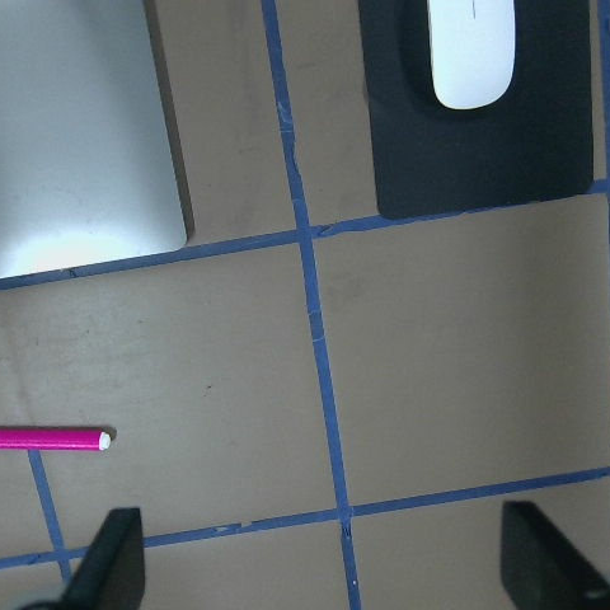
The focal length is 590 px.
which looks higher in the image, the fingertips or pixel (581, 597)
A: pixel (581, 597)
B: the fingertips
B: the fingertips
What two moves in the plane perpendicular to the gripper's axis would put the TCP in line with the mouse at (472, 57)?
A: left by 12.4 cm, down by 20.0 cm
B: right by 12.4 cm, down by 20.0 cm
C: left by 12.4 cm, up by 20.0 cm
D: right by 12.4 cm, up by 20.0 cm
D: right by 12.4 cm, up by 20.0 cm
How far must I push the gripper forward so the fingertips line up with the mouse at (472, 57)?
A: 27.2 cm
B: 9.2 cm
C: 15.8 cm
A: 27.2 cm
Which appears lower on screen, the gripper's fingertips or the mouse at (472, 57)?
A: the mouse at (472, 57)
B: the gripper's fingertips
B: the gripper's fingertips
